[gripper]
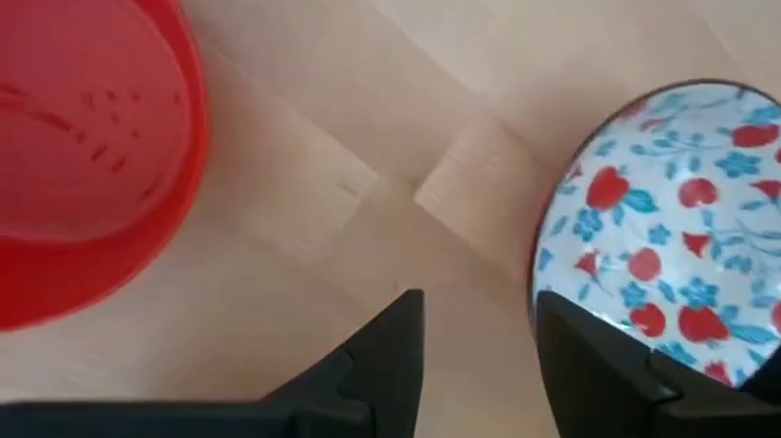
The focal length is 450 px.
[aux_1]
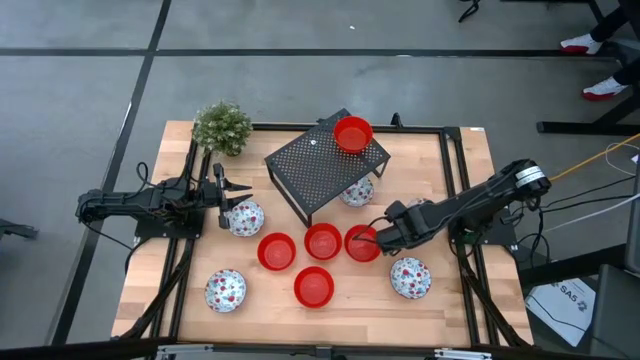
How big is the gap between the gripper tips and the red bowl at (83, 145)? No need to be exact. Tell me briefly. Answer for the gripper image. Straight-line range from the fingertips to the red bowl at (83, 145): 144 mm.
